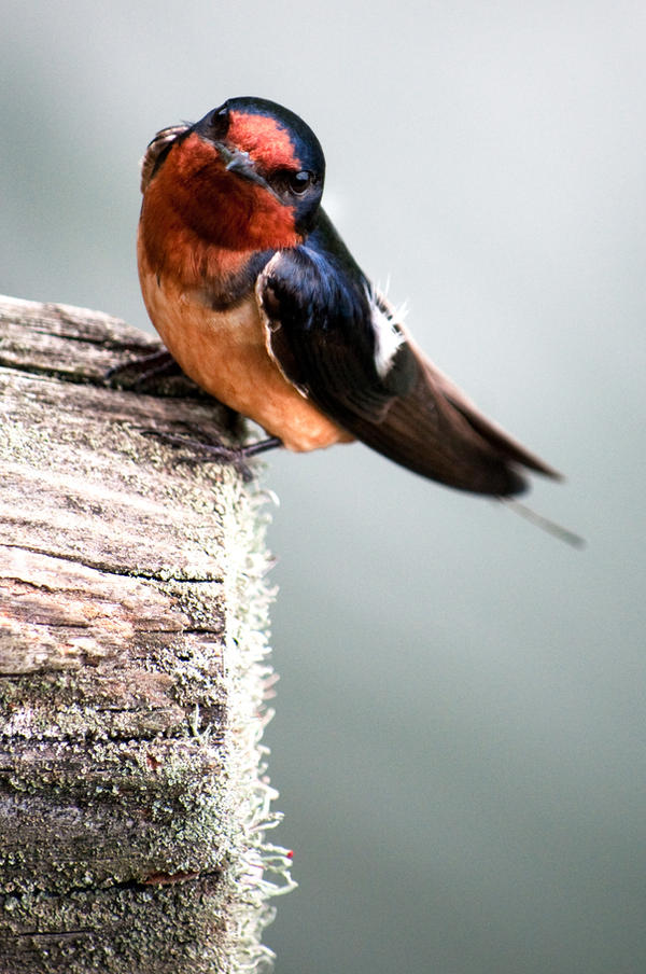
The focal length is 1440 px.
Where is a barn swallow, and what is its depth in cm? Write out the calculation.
Location: (296, 305)
Edges: (151, 143), (496, 496)
Span in pixels = √((496 − 151)² + (496 − 143)²) = 494 px
Actual span ≈ 11.3 cm
Distance = focal length × actual span ÷ span in pixels = 1440 × 11.3 ÷ 494 = 32.9 cm
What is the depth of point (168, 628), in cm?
27.5
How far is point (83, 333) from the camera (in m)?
0.337
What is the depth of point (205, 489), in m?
0.307
